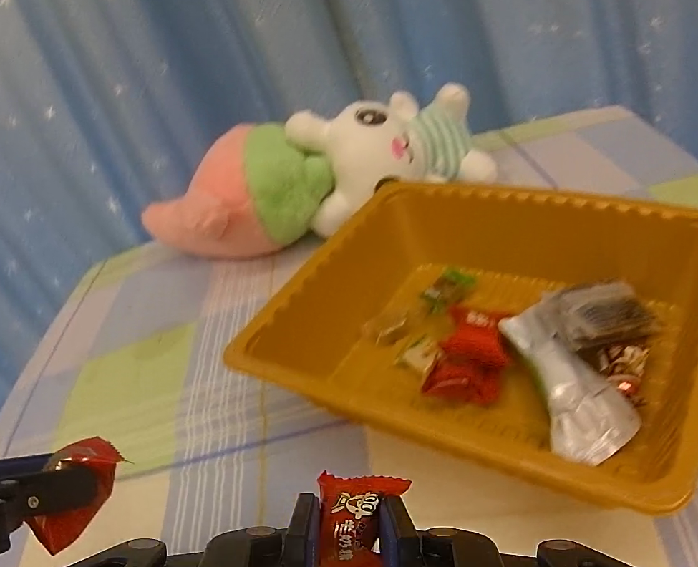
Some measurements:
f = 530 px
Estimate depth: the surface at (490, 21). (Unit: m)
0.644 meters.

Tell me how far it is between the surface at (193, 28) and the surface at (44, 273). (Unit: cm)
My estimate is 48.8 centimeters.

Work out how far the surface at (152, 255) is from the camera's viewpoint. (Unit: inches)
Maybe 27.8 inches.

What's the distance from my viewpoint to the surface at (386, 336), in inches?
The camera is 15.1 inches from the surface at (386, 336).

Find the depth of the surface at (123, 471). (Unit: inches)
Estimated at 14.9 inches.

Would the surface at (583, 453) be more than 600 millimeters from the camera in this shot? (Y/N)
N

